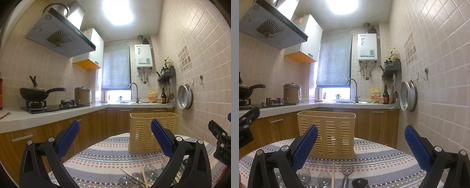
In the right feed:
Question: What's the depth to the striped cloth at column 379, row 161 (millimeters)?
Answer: 286 millimeters

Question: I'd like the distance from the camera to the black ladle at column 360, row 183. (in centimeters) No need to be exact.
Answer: 18 centimeters

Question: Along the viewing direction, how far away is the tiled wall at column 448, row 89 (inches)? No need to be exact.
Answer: 13 inches

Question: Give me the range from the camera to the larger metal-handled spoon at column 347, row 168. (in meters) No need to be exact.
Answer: 0.25 meters

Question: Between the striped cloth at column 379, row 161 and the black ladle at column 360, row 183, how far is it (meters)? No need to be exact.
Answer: 0.13 meters

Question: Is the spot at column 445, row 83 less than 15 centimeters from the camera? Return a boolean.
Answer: false

